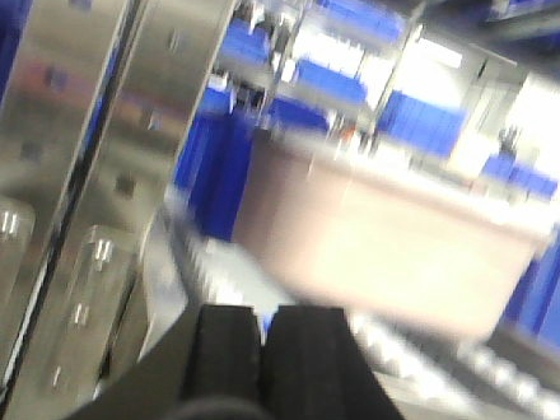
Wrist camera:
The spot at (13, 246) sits 0.379 meters from the camera.
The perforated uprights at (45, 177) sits 0.372 meters from the camera.
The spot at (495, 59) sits 1.013 meters from the camera.
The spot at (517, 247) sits 0.660 meters from the camera.
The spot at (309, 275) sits 0.595 meters from the camera.
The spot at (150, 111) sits 0.386 meters from the camera.
